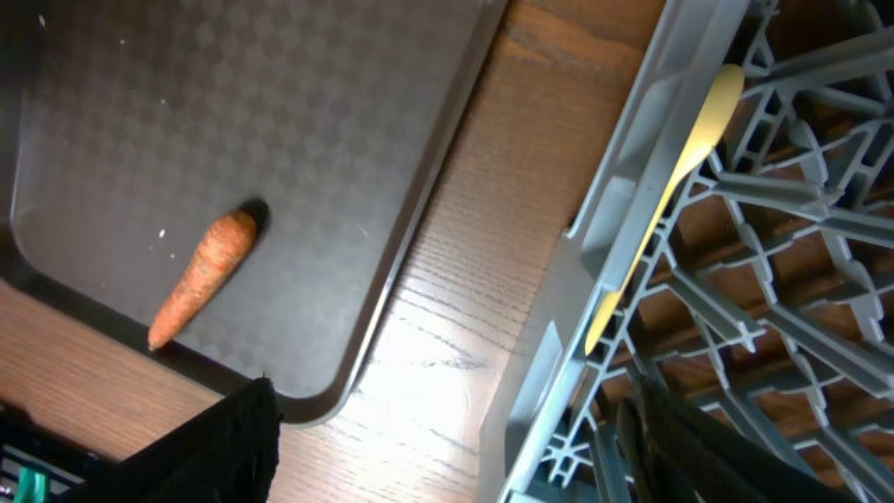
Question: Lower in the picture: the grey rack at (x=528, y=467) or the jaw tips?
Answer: the grey rack at (x=528, y=467)

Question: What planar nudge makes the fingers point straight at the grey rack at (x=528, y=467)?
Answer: right: 0.035 m, then down: 0.088 m

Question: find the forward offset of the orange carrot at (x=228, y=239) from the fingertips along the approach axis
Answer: approx. 0.178 m

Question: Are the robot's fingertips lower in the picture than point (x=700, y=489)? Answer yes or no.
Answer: no

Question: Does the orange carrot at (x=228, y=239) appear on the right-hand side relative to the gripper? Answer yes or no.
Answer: no

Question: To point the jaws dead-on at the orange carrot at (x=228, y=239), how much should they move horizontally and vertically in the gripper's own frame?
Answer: left: 0.131 m, then down: 0.037 m

